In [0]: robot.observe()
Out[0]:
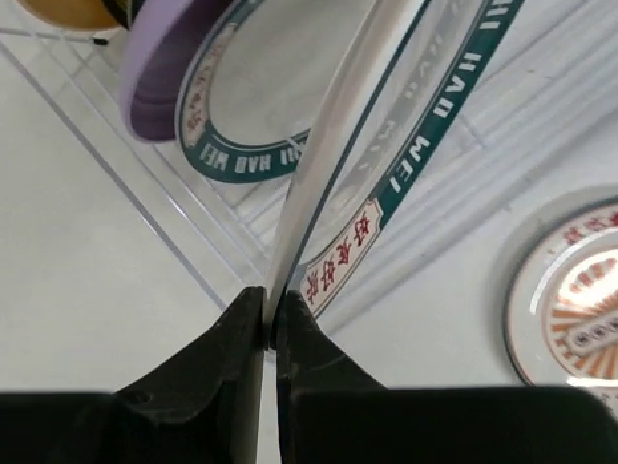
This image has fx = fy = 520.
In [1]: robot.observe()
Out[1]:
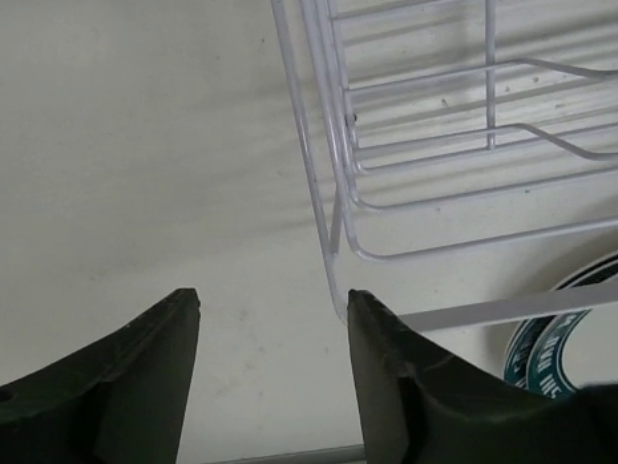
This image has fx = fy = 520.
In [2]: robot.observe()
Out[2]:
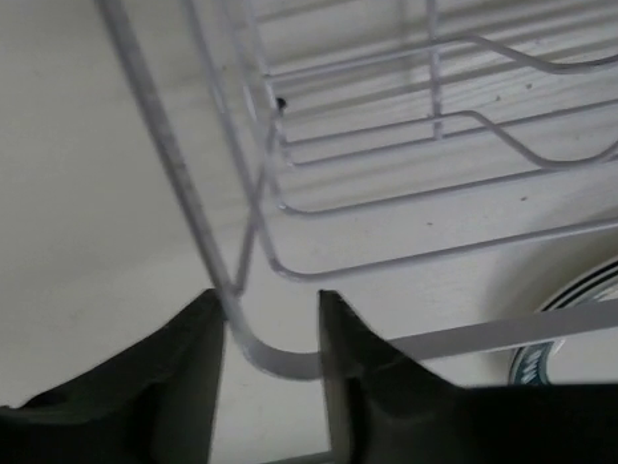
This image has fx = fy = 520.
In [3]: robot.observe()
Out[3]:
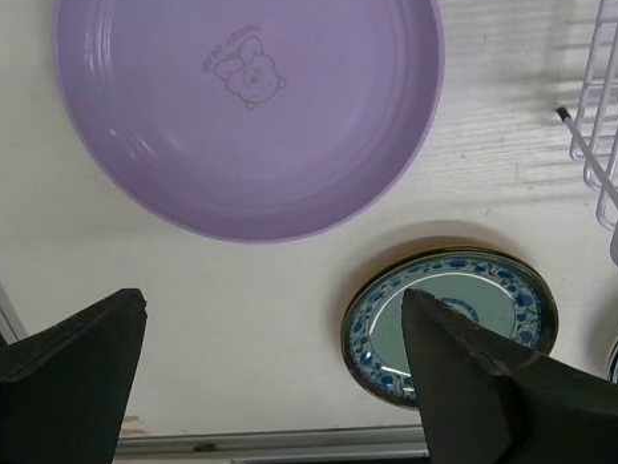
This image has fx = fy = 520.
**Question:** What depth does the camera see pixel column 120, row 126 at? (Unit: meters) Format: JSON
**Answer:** {"value_m": 0.304}

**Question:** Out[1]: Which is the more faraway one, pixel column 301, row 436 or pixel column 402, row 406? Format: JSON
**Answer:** {"value": "pixel column 301, row 436"}

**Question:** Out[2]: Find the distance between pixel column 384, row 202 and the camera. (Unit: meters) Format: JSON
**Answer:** {"value_m": 0.258}

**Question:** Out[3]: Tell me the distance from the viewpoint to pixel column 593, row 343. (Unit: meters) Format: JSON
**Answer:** {"value_m": 0.403}

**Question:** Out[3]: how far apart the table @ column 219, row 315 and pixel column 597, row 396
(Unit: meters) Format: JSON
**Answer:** {"value_m": 0.339}

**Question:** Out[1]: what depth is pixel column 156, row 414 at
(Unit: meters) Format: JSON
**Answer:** {"value_m": 0.105}

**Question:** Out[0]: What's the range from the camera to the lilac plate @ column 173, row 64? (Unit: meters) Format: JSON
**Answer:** {"value_m": 0.241}

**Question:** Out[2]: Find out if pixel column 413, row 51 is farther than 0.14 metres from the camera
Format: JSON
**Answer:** {"value": true}

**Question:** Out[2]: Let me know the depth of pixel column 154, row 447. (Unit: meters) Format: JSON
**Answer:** {"value_m": 0.078}

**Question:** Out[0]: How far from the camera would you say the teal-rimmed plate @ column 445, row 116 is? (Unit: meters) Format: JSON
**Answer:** {"value_m": 0.223}

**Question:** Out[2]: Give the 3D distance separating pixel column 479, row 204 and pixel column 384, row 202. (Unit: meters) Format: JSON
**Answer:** {"value_m": 0.050}

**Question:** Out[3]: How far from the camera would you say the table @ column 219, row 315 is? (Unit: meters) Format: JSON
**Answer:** {"value_m": 0.390}

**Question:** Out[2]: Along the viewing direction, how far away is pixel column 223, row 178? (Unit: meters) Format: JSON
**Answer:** {"value_m": 0.248}

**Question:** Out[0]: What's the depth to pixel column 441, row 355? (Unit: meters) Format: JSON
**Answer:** {"value_m": 0.418}

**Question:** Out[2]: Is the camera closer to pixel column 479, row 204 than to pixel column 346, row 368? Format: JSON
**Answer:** {"value": false}

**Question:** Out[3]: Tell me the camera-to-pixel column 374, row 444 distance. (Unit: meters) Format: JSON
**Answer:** {"value_m": 0.476}

